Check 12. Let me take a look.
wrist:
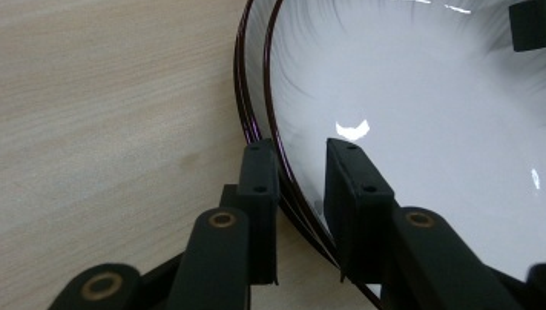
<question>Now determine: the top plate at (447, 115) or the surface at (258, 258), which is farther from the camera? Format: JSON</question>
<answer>{"result": "top plate at (447, 115)"}</answer>
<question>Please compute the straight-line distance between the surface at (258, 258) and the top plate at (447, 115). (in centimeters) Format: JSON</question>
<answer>{"result_cm": 14.8}</answer>
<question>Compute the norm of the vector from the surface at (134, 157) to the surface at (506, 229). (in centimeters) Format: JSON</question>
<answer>{"result_cm": 18.4}</answer>
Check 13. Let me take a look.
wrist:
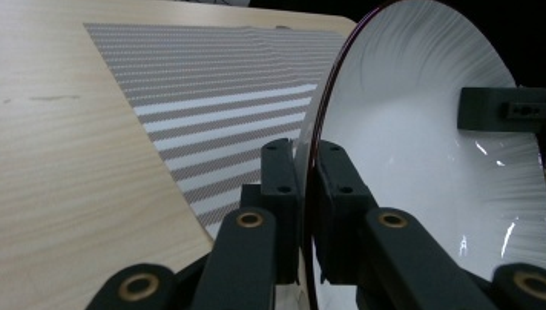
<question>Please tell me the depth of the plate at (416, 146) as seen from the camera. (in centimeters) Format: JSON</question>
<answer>{"result_cm": 17.6}</answer>
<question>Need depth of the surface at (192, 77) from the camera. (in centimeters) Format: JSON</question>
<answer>{"result_cm": 36.4}</answer>
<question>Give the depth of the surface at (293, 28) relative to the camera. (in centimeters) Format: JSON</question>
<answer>{"result_cm": 58.0}</answer>
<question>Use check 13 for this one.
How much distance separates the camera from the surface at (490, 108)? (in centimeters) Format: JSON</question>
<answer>{"result_cm": 17.4}</answer>
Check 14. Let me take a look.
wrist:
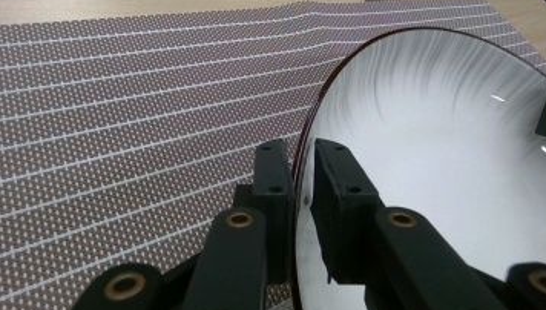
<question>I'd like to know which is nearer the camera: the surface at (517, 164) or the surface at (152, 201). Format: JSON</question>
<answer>{"result": "surface at (152, 201)"}</answer>
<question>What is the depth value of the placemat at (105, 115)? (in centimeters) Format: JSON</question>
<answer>{"result_cm": 13.9}</answer>
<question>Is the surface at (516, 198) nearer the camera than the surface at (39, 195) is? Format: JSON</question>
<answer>{"result": false}</answer>
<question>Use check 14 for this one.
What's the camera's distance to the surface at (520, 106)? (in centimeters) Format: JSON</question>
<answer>{"result_cm": 17.1}</answer>
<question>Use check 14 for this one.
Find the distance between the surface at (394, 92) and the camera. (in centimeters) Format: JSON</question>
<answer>{"result_cm": 16.1}</answer>
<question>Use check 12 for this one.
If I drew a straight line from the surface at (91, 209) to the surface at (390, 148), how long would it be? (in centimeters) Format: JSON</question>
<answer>{"result_cm": 13.5}</answer>
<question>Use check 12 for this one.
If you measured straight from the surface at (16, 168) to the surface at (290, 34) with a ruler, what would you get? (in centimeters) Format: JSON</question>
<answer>{"result_cm": 12.0}</answer>
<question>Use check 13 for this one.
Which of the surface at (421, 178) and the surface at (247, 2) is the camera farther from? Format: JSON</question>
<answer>{"result": "surface at (247, 2)"}</answer>
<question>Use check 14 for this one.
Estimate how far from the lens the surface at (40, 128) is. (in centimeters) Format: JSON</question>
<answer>{"result_cm": 12.8}</answer>
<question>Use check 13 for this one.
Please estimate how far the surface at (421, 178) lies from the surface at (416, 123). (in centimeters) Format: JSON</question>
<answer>{"result_cm": 2.9}</answer>
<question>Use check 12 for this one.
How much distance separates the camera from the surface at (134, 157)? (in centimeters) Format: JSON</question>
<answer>{"result_cm": 13.9}</answer>
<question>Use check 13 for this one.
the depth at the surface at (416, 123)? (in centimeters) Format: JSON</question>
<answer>{"result_cm": 17.6}</answer>
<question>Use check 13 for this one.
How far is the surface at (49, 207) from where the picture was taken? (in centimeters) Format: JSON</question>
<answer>{"result_cm": 21.1}</answer>
